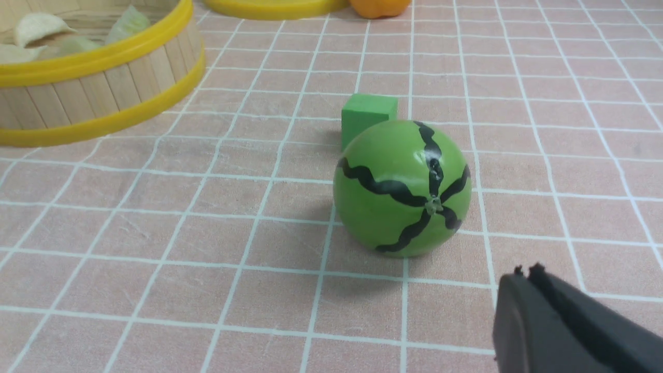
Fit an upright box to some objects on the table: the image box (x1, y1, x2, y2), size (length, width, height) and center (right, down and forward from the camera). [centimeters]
1. green toy watermelon: [334, 120, 472, 257], [7.2, 4.7, 7.4], [3.9, 0.9, 26.4] cm

